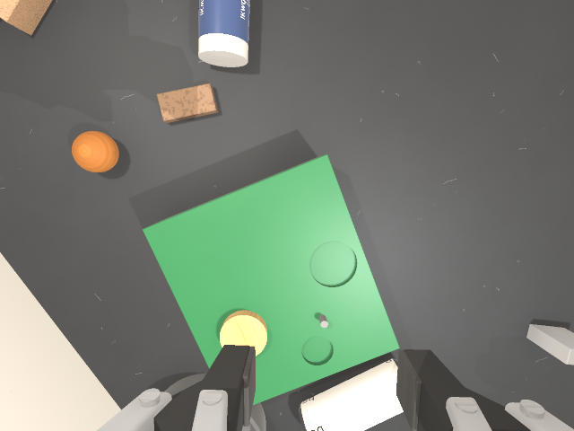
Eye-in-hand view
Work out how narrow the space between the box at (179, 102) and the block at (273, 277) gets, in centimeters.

9

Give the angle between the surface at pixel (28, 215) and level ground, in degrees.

0

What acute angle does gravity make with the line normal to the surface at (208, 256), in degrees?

0

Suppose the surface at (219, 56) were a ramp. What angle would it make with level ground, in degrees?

90

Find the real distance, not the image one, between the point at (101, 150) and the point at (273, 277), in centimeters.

21

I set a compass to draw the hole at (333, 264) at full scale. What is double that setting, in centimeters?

5

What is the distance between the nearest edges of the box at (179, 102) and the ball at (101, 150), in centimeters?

6

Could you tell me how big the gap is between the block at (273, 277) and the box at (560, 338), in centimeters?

19

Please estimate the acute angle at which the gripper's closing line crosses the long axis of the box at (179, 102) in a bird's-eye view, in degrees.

12

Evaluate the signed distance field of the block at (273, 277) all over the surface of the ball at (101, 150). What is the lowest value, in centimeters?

8

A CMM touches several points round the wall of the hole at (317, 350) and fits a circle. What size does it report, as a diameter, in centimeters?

3

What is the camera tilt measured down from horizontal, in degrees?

82

